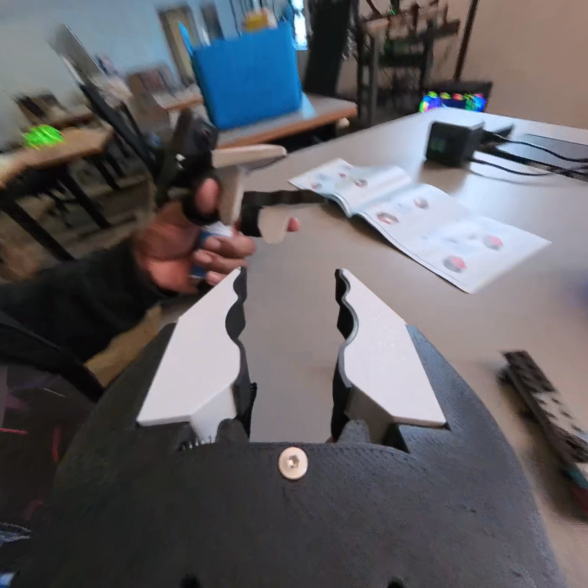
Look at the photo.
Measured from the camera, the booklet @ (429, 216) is 32.8cm away.
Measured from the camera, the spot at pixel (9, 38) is 366.8cm away.
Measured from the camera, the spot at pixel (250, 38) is 89.4cm away.
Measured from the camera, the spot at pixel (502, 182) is 36.8cm away.
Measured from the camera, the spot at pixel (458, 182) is 38.8cm away.
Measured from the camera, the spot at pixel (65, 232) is 248.5cm away.
